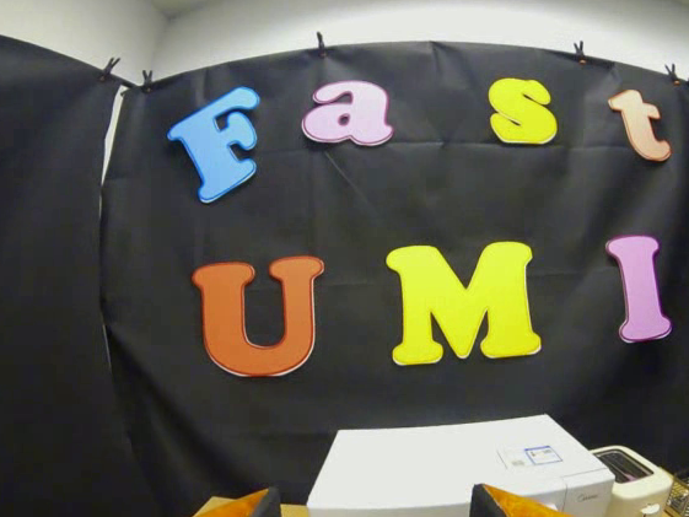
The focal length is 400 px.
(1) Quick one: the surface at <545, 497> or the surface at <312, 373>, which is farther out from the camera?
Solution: The surface at <312, 373>
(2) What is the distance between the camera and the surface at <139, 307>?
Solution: 85.2 centimetres
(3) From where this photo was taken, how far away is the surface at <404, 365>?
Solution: 81.7 centimetres
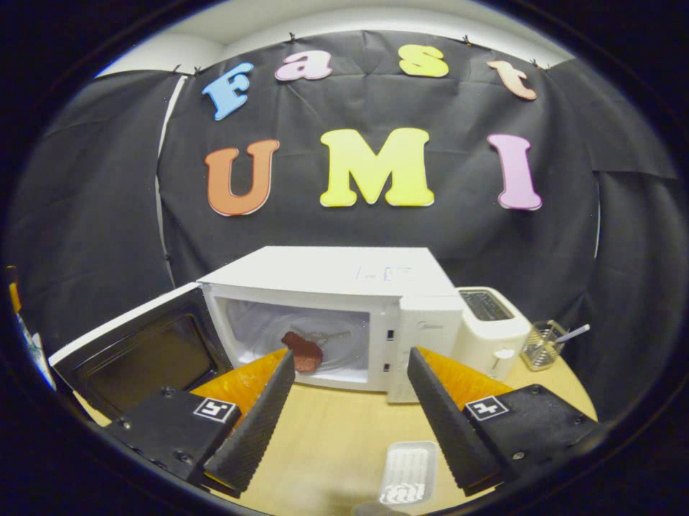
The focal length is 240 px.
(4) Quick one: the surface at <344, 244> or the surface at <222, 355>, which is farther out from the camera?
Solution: The surface at <344, 244>
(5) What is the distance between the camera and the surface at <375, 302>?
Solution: 27.9 centimetres
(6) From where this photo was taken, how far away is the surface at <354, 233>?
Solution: 72.5 centimetres
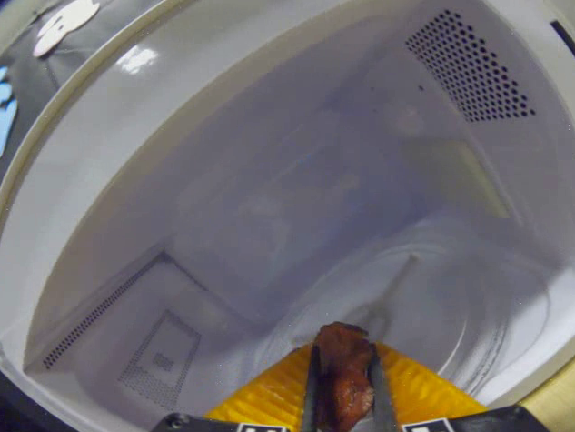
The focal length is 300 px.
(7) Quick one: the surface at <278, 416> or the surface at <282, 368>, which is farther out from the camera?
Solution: The surface at <282, 368>
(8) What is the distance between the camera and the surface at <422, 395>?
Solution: 7.2 centimetres
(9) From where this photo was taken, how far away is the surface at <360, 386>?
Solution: 9.0 centimetres
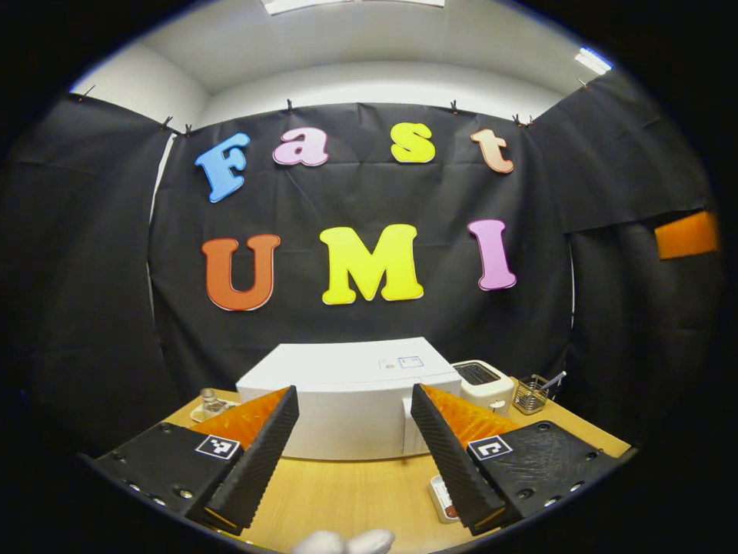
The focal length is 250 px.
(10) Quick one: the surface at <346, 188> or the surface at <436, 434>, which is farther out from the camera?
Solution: The surface at <346, 188>
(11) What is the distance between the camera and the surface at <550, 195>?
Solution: 76.0 centimetres
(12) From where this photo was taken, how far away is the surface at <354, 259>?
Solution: 82.8 centimetres
